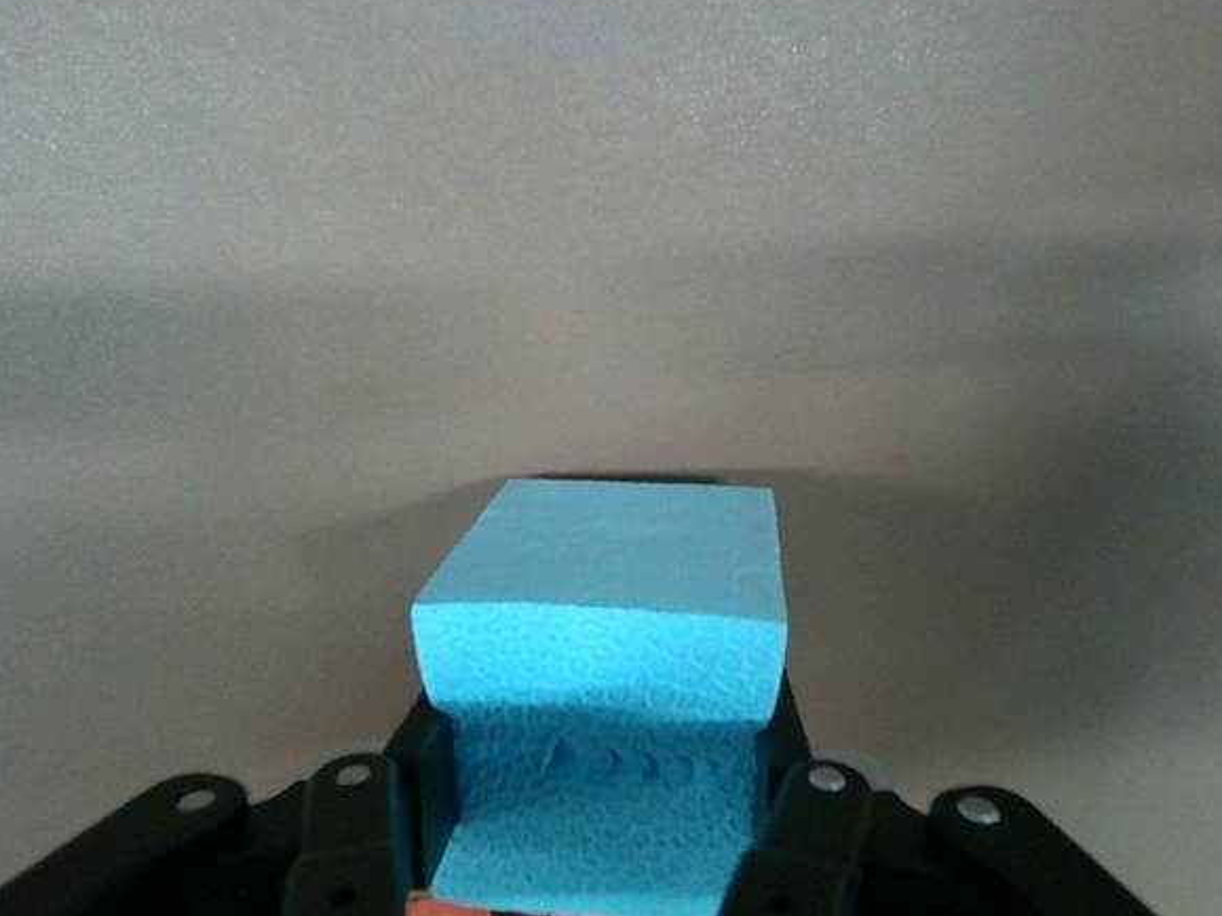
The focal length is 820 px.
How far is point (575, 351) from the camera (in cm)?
18.8
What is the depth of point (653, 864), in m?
0.137
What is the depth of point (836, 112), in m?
0.183
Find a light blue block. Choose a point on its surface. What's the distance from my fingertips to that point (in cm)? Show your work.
Where the fingertips would meet: at (611, 729), depth ≈ 16.4 cm
Light blue block: at (602, 623), depth ≈ 12.9 cm
Forward = object depth - fingertip depth = 12.9 - 16.4 = -3.5 cm
Right of the fingertips ≈ 0.1 cm
Down from the fingertips ≈ -3.0 cm
Total distance = √(forward² + right² + down²) = √((-3.5)² + 0.1² + (-3.0)²) = 4.6 cm
